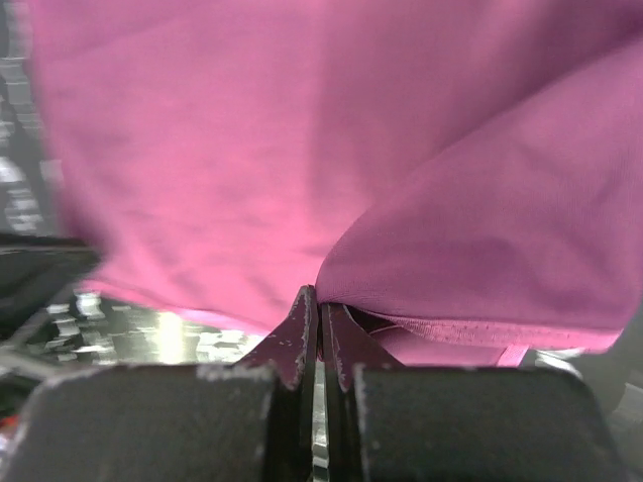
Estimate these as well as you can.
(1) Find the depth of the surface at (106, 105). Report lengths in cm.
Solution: Roughly 24.3 cm from the viewpoint.
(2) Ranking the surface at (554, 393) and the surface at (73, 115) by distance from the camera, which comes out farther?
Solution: The surface at (73, 115) is the more distant one.
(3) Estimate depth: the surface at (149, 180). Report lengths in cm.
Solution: About 25.7 cm from the camera.
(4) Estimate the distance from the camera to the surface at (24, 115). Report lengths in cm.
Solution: Somewhere near 26.1 cm.
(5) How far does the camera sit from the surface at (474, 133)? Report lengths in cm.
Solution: About 19.3 cm.
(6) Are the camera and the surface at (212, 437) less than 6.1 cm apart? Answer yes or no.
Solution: yes
